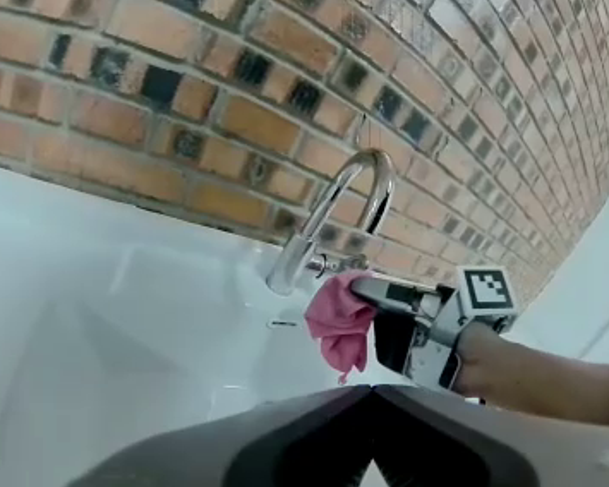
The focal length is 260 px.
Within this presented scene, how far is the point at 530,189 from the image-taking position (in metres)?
0.556

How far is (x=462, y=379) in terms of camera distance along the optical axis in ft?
0.698

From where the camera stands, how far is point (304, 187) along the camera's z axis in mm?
417

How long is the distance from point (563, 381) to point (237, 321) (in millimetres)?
401

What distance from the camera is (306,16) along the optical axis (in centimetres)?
27.9

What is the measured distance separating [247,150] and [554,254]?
1.304 meters

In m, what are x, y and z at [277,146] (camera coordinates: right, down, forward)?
(-0.043, -0.141, 0.371)

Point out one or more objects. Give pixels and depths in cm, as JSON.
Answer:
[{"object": "faucet", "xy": [292, 259], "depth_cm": 39.0}]

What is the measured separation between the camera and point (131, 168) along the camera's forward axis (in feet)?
1.103

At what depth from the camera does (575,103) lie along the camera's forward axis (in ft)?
1.387

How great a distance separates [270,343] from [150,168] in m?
0.301

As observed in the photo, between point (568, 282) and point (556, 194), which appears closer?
point (556, 194)

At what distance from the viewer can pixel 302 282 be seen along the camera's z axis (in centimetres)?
45.9

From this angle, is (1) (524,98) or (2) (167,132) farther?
(1) (524,98)

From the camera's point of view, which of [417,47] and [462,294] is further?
[417,47]

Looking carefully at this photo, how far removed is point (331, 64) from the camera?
321 millimetres

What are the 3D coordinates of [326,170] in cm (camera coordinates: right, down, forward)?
(3.4, -11.8, 40.9)

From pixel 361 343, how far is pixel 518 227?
70.7 cm
